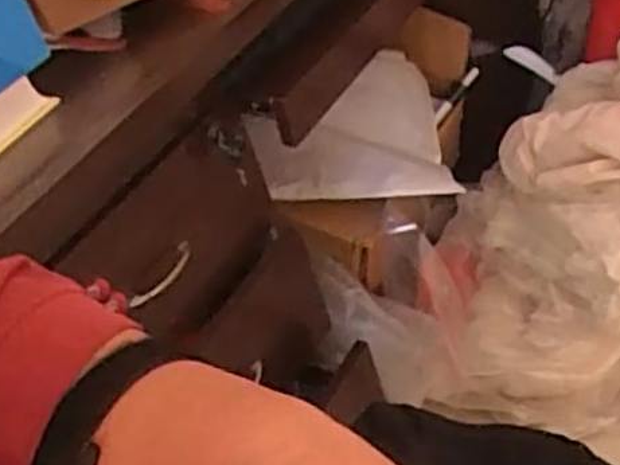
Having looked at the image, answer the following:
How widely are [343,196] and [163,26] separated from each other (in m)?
0.42

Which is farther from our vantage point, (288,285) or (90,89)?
(288,285)

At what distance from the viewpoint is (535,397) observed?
3.653 ft

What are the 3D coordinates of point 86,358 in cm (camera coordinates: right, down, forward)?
(-8.2, 4.8, 34.7)

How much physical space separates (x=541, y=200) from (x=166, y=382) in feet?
2.94

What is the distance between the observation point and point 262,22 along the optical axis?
852 millimetres

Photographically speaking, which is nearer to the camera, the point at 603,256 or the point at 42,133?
the point at 42,133

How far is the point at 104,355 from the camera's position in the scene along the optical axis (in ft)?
1.14

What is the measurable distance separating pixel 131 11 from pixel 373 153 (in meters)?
0.47

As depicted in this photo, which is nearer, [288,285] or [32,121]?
[32,121]

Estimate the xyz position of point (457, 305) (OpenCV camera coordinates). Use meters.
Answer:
(0.213, 0.106, 1.173)

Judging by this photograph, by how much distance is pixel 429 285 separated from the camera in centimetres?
117.7

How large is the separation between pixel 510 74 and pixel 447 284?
50.0 cm

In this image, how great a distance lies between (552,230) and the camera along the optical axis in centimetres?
107.9

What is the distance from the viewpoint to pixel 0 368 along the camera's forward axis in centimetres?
35.0

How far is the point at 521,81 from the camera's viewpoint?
1458 millimetres

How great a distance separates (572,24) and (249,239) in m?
0.78

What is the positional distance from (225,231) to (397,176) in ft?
1.13

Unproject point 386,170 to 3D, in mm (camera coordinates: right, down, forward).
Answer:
(110, -88, 1158)

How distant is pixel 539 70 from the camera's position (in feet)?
4.80

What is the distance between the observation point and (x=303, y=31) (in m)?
0.91
